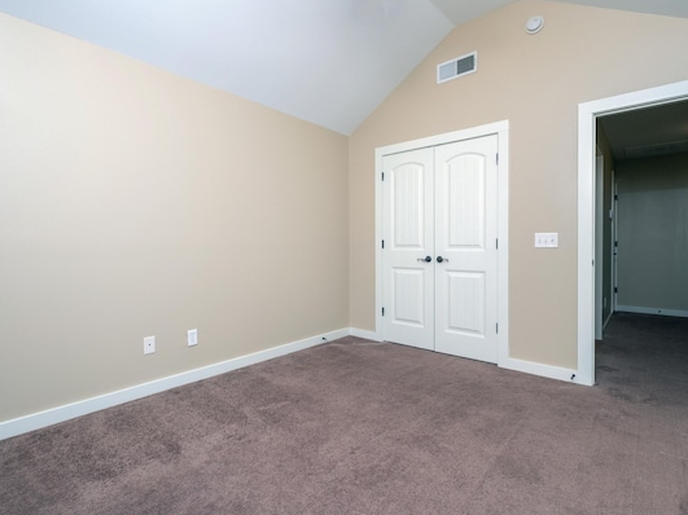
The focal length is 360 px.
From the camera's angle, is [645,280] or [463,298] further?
[645,280]

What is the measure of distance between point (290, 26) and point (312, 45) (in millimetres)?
285

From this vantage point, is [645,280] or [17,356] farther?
[645,280]

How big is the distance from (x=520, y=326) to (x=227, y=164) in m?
2.85

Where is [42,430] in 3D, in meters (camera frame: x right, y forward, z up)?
(-1.78, 2.16, -1.02)

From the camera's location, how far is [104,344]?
7.98ft

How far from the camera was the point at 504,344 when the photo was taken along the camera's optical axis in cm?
311

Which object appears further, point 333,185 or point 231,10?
point 333,185

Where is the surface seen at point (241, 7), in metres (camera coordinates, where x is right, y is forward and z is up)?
(-0.70, 2.45, 1.73)

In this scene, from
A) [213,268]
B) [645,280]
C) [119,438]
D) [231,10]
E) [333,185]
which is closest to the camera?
[119,438]

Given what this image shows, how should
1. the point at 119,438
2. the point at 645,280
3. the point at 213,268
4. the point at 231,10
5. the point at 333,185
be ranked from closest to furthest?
the point at 119,438, the point at 231,10, the point at 213,268, the point at 333,185, the point at 645,280

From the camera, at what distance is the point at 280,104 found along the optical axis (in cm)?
339

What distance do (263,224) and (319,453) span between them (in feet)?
6.90

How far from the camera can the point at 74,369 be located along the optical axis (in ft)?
7.58

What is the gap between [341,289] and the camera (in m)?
4.20

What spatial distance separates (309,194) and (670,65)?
300cm

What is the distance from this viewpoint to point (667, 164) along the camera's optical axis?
5483 millimetres

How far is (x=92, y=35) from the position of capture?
2.27 metres

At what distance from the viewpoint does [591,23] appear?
262 centimetres

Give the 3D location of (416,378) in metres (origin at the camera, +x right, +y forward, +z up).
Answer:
(0.59, 2.90, -0.98)

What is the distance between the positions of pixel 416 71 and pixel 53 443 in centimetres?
408

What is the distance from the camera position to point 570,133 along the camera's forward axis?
9.00 ft

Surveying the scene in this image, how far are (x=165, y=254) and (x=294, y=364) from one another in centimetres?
146
